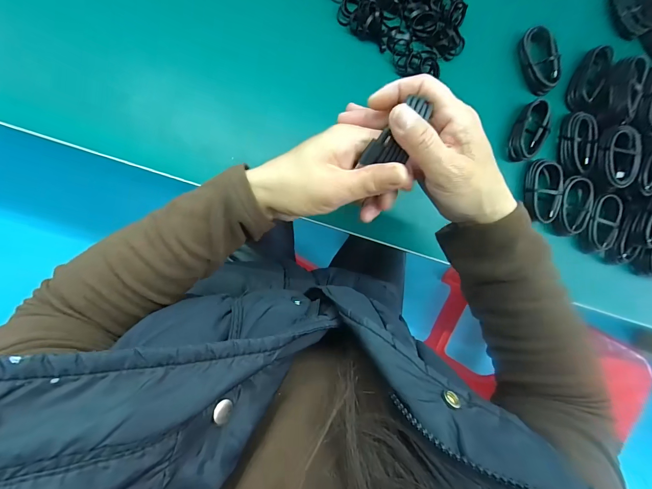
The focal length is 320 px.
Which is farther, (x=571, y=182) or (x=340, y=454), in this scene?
(x=571, y=182)

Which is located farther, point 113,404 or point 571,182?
point 571,182

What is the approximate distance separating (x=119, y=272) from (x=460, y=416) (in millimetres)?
256

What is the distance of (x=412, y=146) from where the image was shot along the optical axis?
0.218 metres

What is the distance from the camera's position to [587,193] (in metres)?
0.389

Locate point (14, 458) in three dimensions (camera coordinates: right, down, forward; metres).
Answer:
(-0.083, 0.057, 0.085)

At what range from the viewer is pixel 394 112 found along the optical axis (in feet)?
0.692

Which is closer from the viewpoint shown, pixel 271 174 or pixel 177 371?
pixel 177 371

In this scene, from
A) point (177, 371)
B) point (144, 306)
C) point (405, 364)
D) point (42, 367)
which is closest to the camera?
point (42, 367)

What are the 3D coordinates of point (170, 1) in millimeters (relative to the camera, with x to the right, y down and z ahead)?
(-196, -307, 402)

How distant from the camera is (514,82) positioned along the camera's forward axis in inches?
15.79

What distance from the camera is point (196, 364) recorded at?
0.121 m

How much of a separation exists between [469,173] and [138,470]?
9.12 inches

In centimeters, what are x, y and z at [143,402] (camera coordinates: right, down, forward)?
(-5.9, 5.2, 10.4)

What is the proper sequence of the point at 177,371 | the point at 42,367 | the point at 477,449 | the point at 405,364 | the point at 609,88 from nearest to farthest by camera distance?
the point at 42,367 < the point at 177,371 < the point at 477,449 < the point at 405,364 < the point at 609,88

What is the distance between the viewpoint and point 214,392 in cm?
12.0

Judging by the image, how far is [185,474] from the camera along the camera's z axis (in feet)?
0.400

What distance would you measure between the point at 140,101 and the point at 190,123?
6.9 cm

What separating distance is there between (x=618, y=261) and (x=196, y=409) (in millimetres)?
502

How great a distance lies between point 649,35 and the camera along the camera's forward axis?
0.404 meters

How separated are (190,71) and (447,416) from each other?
1.652 feet

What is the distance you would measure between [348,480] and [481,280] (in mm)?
192

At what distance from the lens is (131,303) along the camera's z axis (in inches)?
10.09
